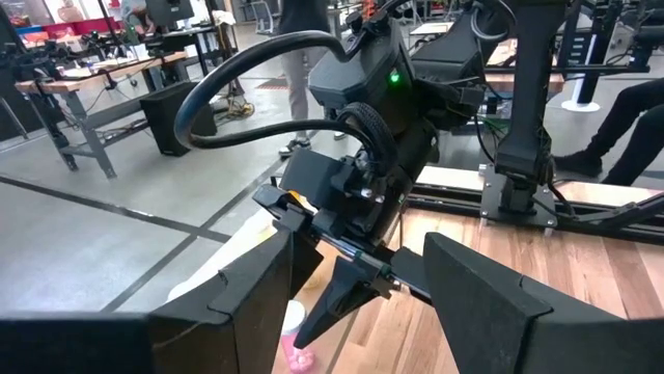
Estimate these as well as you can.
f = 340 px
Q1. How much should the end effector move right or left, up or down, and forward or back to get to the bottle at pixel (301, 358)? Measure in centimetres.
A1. You'd move 4 centimetres left, 18 centimetres down and 12 centimetres forward.

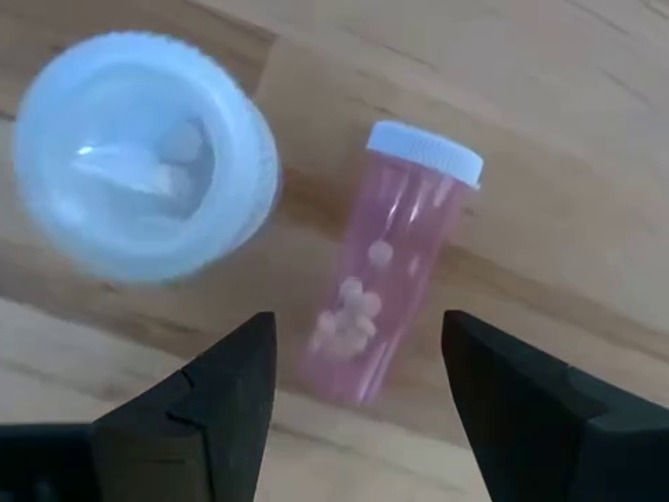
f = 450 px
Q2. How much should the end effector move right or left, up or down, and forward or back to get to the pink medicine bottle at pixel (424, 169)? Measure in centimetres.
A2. You'd move 2 centimetres right, 3 centimetres up and 3 centimetres forward.

